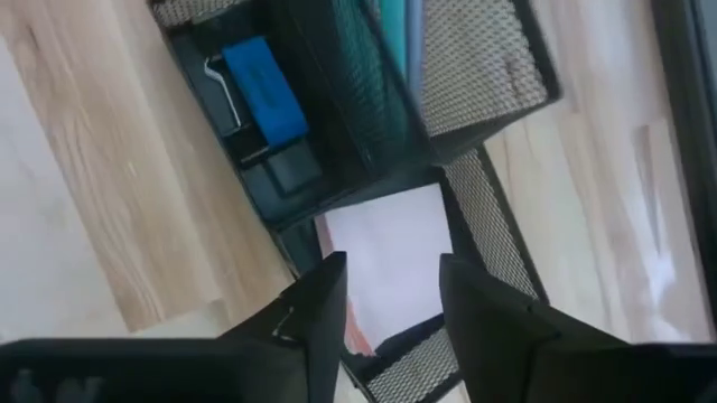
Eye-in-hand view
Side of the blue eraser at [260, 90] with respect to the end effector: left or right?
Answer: Left
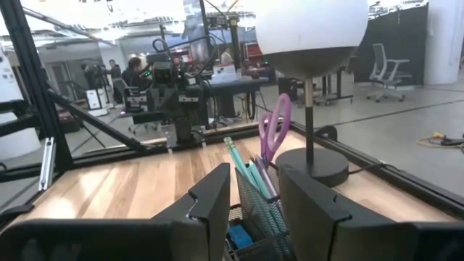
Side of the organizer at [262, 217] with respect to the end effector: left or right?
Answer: Right
